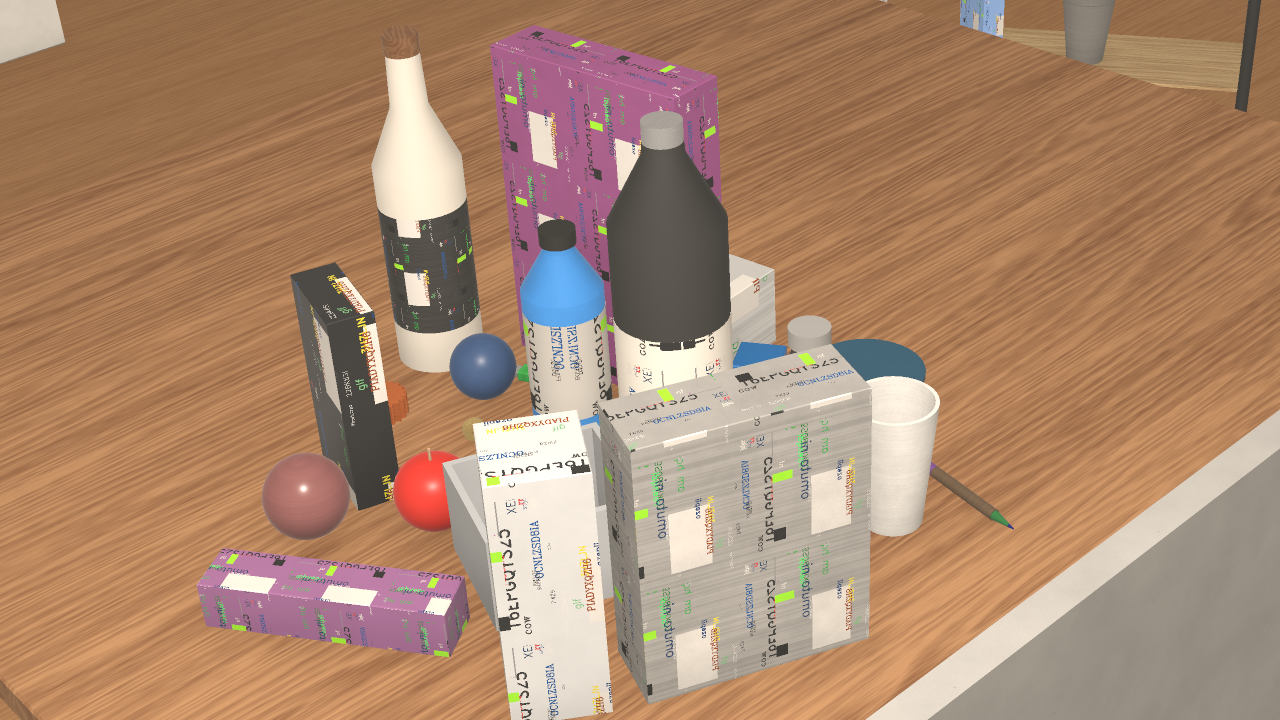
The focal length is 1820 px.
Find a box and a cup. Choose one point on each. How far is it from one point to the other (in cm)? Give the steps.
Box: at (347, 382), depth ≈ 136.8 cm
Cup: at (901, 452), depth ≈ 131.3 cm
Difference across the image ≈ 41.1 cm
Depth difference = 136.8 - 131.3 = 5.5 cm
Straight-line distance = √(difference across the image² + depth difference²) = √(41.1² + 5.5²) = 41.5 cm
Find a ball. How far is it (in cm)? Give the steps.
Pixel: (305, 496)
Edge pixels: (262, 496), (349, 496)
Size in the image = 349 - 262 = 87 px
Real size ≈ 6.4 cm
Depth = focal length × real size / size in the image = 1820 × 6.4 / 87 = 133.9 cm
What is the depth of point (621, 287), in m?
1.31
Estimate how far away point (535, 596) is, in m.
1.16
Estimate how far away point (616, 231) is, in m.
1.29
